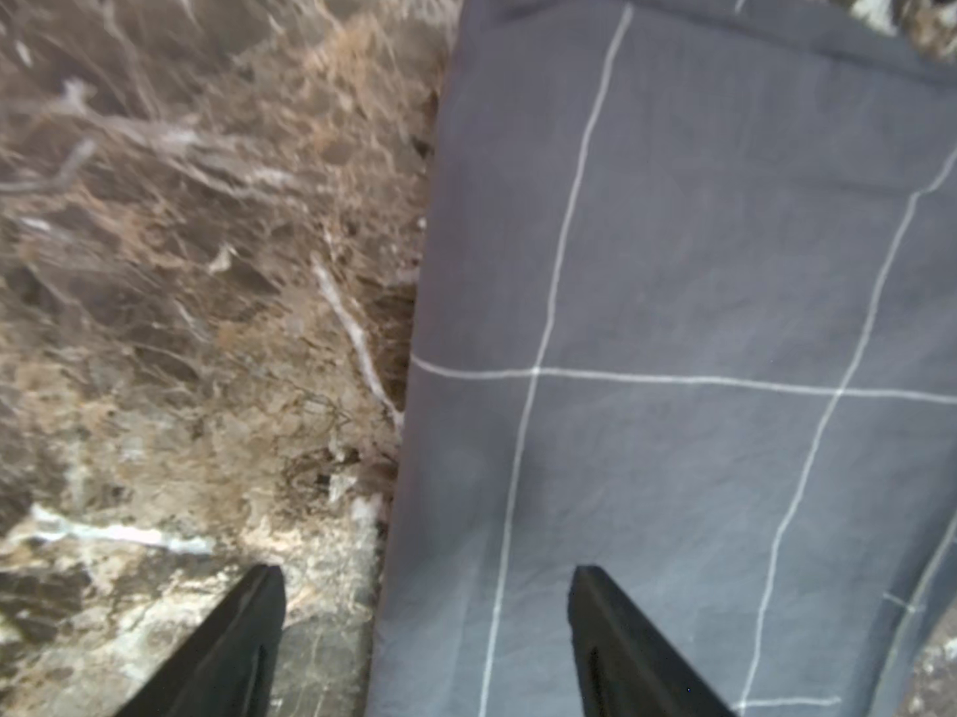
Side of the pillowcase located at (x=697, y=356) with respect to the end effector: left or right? right
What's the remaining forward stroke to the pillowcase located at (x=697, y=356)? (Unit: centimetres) 3.4
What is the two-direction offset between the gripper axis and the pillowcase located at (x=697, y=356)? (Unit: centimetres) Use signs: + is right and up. [6.7, 3.5]
